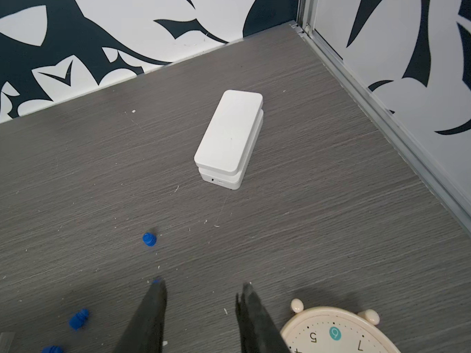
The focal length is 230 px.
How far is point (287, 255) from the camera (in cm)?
29.9
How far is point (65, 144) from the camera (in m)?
0.497
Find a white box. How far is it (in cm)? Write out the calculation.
Location: (228, 138)
Endpoints: (212, 183), (246, 91)
Size in the image = √((246 - 212)² + (183 - 91)²) = 98 px
Real size ≈ 14.9 cm
Distance from the camera = focal length · real size / size in the image = 230 · 14.9 / 98 = 35.0 cm
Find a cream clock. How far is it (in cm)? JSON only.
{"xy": [342, 340], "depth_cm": 22.4}
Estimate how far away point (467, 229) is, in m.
0.278
